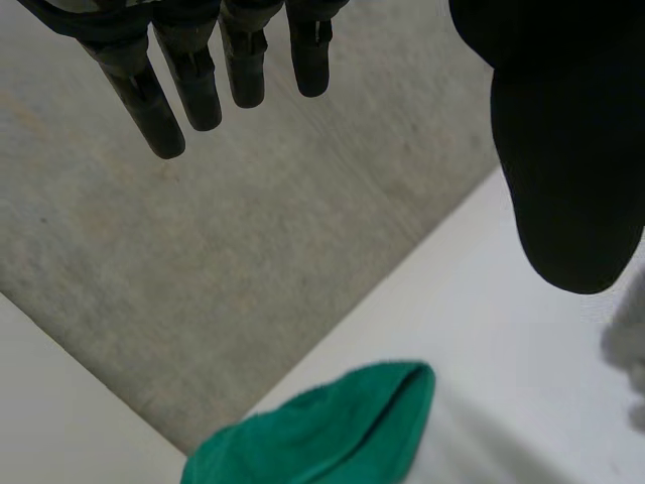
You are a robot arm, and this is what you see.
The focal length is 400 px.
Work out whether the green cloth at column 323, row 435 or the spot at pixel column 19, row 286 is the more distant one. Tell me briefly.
The more distant is the spot at pixel column 19, row 286.
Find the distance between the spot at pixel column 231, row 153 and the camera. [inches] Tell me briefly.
27 in from the camera.
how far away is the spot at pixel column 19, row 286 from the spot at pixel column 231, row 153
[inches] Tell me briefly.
That's roughly 16 in.
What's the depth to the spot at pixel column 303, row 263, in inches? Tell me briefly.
Looks like 28 in.
